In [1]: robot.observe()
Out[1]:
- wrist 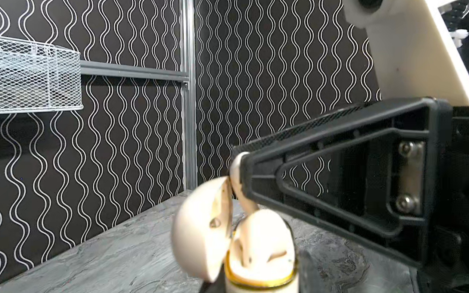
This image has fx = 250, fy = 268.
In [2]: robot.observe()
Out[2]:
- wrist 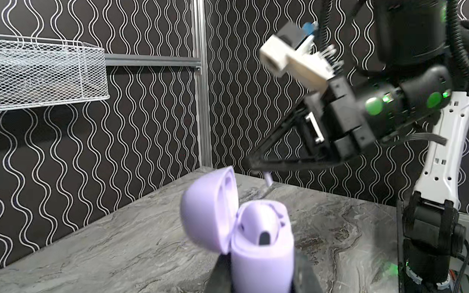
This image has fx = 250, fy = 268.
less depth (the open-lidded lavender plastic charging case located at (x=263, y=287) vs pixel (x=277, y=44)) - the open-lidded lavender plastic charging case located at (x=263, y=287)
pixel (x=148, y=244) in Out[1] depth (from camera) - 65 cm
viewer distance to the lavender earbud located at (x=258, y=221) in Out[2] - 8 cm
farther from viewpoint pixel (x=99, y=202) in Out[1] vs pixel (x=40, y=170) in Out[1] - pixel (x=99, y=202) in Out[1]
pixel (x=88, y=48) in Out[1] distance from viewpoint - 67 cm
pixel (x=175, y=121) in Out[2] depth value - 96 cm
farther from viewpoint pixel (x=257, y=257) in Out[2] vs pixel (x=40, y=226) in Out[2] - pixel (x=40, y=226) in Out[2]
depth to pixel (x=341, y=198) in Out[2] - 74 cm
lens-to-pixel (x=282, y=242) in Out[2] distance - 8 cm
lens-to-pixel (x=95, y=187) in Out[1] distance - 73 cm
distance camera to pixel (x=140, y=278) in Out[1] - 53 cm
